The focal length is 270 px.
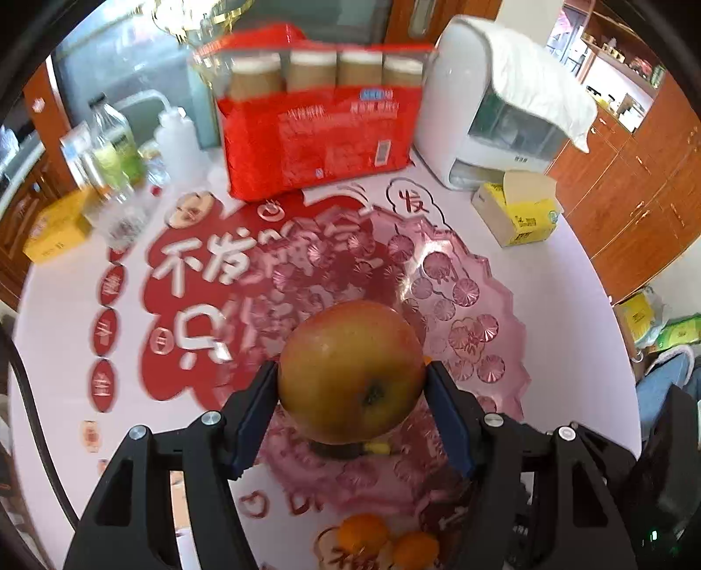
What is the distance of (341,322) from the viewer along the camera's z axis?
0.321 ft

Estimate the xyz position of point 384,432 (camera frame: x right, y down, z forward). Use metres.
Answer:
(0.015, 0.057, 0.103)

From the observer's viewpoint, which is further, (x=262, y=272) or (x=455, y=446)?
(x=262, y=272)

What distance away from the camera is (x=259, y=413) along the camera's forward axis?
86mm

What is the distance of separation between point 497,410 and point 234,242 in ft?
1.109

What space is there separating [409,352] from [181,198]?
0.399 m

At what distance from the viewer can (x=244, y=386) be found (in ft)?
0.773

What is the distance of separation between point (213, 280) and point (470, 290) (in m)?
0.283

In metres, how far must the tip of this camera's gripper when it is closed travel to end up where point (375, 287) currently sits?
0.171

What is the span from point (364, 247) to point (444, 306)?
10.6 centimetres

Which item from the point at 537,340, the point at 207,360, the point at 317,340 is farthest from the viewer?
the point at 537,340

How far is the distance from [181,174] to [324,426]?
41.1 centimetres

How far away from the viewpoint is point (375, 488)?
206mm

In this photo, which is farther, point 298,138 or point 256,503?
point 298,138

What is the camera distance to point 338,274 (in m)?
0.287

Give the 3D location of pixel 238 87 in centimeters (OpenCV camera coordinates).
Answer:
(-11.5, -21.8, 19.9)

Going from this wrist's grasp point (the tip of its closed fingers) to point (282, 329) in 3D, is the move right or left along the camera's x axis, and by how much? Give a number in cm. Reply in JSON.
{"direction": "left", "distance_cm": 6.6}

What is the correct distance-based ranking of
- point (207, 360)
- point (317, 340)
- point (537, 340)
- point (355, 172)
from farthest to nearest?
point (355, 172) → point (537, 340) → point (207, 360) → point (317, 340)

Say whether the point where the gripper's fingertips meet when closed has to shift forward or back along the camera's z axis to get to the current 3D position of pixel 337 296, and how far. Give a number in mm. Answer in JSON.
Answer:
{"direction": "forward", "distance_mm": 154}

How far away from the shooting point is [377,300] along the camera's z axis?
29.2 cm

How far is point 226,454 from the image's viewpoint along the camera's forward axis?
0.063 meters

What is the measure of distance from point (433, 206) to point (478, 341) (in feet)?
0.741

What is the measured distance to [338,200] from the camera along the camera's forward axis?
14.16 inches

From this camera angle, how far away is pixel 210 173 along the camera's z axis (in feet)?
1.187

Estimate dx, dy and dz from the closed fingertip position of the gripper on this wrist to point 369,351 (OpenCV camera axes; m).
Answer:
(0.008, -0.016, -0.038)

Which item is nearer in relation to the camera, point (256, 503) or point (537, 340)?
point (256, 503)

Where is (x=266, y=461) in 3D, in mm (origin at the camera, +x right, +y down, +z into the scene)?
(-76, 150, 206)
